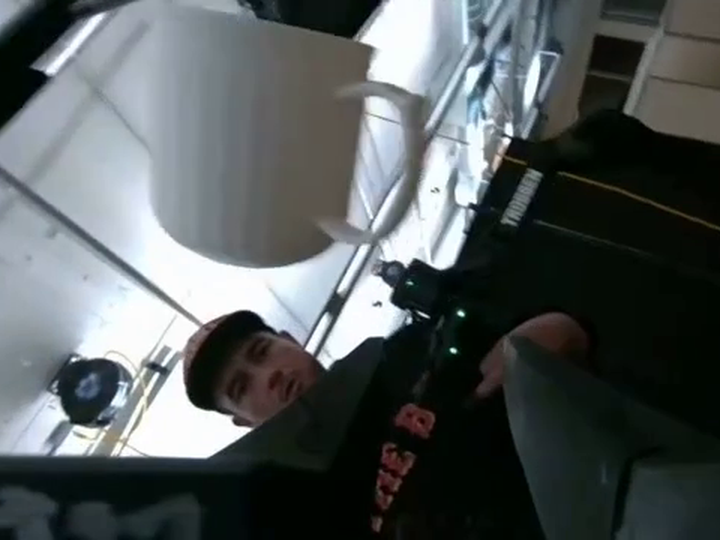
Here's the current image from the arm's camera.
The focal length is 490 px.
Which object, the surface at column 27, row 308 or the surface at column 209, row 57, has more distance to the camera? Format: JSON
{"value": "surface at column 27, row 308"}
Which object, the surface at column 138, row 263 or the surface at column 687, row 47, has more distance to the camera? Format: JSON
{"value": "surface at column 687, row 47"}
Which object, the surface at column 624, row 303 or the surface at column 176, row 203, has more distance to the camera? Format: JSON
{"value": "surface at column 624, row 303"}
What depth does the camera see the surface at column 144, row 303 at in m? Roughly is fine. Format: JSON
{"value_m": 2.6}
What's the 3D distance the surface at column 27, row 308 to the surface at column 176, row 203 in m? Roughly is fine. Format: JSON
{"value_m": 2.4}
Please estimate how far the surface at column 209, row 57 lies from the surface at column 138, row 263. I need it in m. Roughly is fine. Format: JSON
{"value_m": 2.6}
